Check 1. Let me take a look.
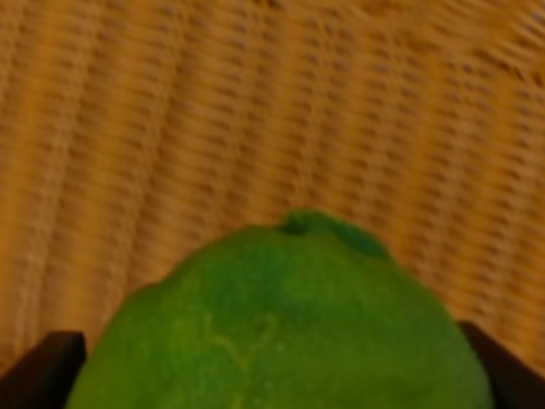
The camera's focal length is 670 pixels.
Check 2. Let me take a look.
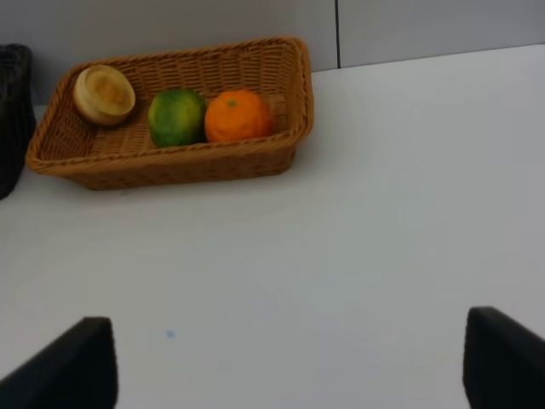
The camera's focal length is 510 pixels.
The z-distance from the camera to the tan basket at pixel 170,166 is 52.7 centimeters.
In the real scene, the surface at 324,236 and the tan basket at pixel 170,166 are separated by 17.3 centimeters, point to point.
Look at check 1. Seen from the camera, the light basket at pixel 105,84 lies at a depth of 21.4 centimeters.
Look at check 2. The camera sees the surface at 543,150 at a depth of 52.6 centimeters.
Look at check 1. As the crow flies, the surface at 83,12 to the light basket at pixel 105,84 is 2.3 centimeters.
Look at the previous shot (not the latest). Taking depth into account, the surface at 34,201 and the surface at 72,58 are 4.7 centimeters apart.
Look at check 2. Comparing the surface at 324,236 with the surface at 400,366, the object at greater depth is the surface at 324,236.
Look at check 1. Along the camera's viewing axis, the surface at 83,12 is 21.0 centimeters out.
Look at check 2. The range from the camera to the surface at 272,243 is 49.3 centimeters.
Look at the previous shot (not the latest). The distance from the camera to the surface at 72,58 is 21.1 centimeters.
